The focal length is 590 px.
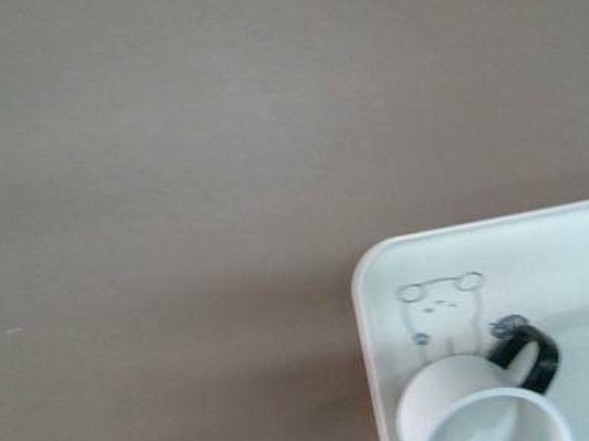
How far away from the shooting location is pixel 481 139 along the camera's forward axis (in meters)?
0.39

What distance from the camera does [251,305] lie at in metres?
0.40

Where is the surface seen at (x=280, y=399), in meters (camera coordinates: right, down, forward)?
(-0.010, 0.122, 0.401)

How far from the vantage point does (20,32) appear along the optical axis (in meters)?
0.39

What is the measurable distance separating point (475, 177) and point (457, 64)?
7.6cm

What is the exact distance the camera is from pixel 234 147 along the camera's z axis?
393mm

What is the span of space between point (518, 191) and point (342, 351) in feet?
0.54

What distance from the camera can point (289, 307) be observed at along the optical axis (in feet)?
1.31

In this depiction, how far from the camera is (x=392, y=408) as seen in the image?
399 mm

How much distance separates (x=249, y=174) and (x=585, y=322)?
0.26 metres

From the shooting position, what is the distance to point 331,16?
38.9 centimetres

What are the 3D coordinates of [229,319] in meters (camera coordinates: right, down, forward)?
(-0.042, 0.067, 0.398)

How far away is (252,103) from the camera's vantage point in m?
0.39

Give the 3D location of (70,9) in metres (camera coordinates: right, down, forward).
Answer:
(-0.137, -0.130, 0.388)

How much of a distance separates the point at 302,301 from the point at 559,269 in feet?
0.59

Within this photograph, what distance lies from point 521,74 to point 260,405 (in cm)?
28.6

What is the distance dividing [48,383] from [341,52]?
0.949 feet

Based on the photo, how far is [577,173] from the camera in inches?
15.54
